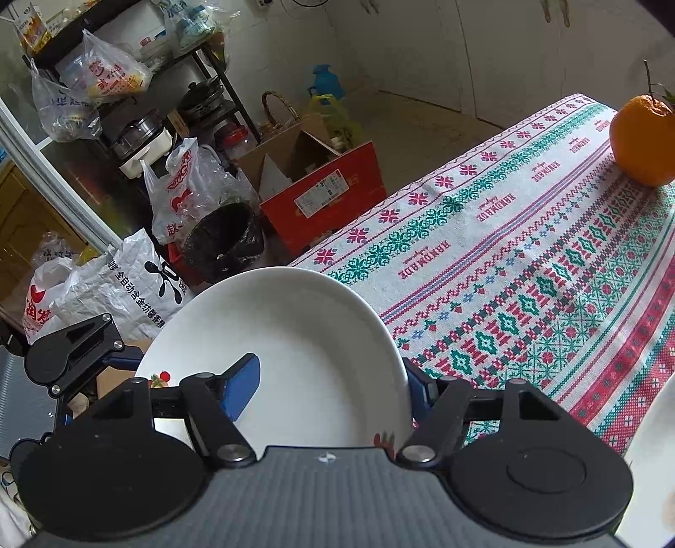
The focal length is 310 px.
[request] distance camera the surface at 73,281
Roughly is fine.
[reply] approximately 0.61 metres
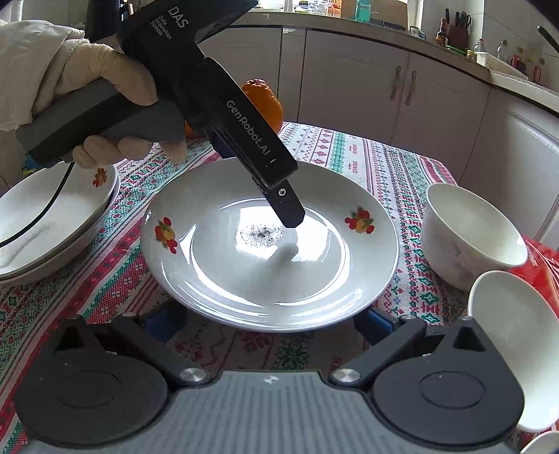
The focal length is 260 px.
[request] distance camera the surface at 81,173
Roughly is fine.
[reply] approximately 0.22 metres
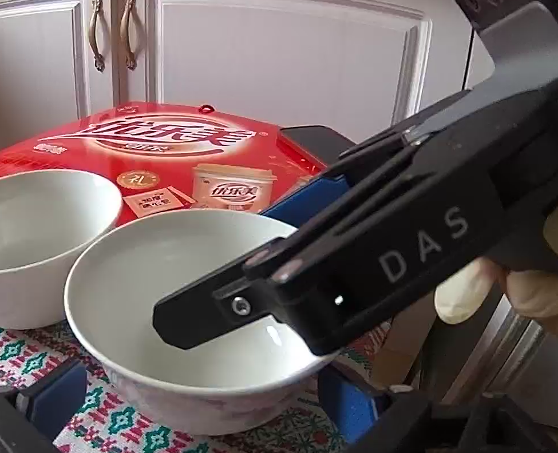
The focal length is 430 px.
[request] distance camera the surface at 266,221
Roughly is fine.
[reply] approximately 0.20 metres
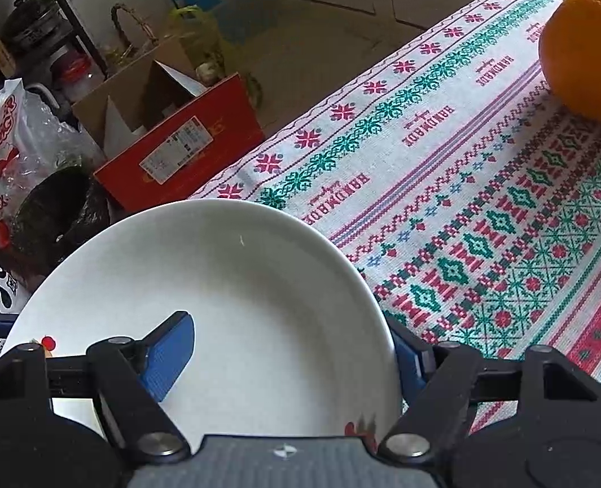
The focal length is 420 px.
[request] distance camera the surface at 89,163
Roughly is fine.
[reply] approximately 0.92 metres
